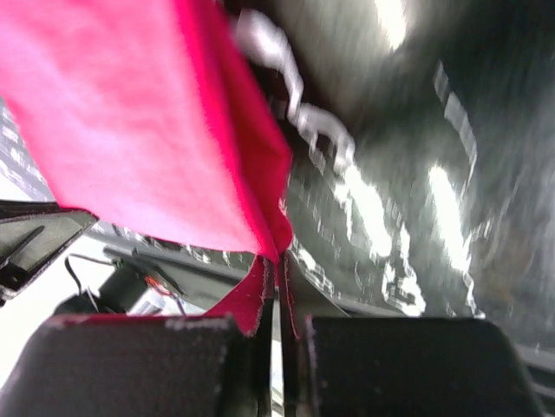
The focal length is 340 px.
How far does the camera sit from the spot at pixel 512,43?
I'd estimate 7.9cm.
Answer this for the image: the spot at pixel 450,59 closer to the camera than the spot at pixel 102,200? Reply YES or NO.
YES.
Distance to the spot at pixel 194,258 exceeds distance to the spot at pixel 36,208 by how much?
Estimated 11.1cm.
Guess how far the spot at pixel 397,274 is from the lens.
I'd estimate 17.9cm.
